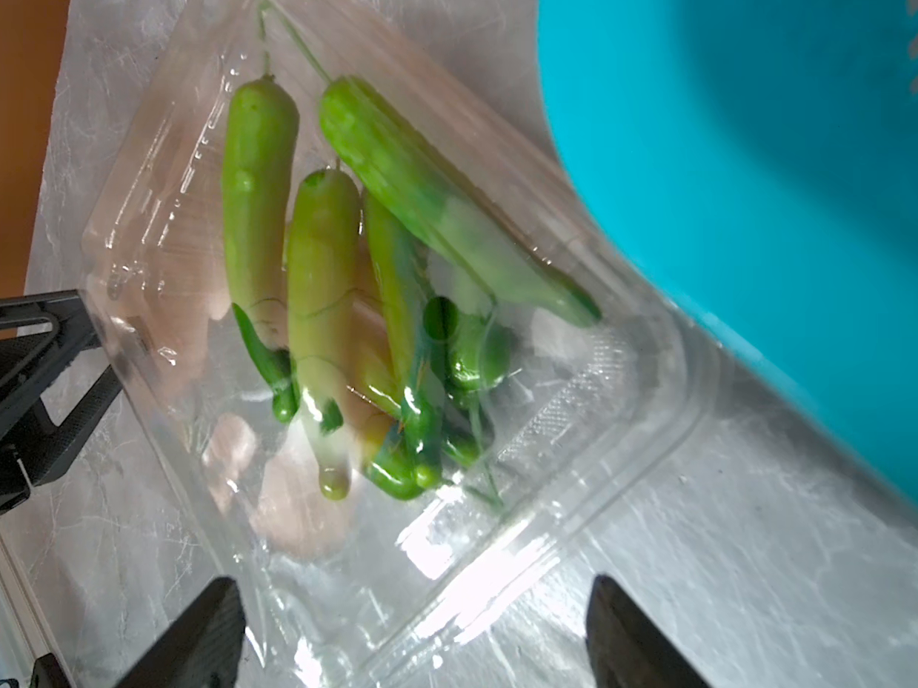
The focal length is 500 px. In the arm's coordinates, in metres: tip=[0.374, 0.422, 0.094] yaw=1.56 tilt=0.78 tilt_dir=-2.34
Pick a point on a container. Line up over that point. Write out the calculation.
Container: at (374, 579)
Spot straight below the gripper: (557, 505)
Error right in the picture ≈ -0.075 m
Error up in the picture ≈ -0.041 m
Picture right, in the arm's axes = (cos(yaw), sin(yaw)) = (cos(1.56), sin(1.56)) = (0.011, 1.000)
Picture up, in the arm's axes = (-sin(yaw), cos(yaw)) = (-1.000, 0.011)
Move = error right · picture right + error up · picture up = -0.075 · (0.011, 1.000) + (-0.041) · (-1.000, 0.011) = (0.040, -0.075) m
New position = tip + move = (0.374, 0.422) + (0.040, -0.075) = (0.414, 0.347) m
Length of the move = √(0.040² + (-0.075)²) = 0.085 m
Already lined up (within 0.02 m)? 0.085 ≥ 0.02, so no
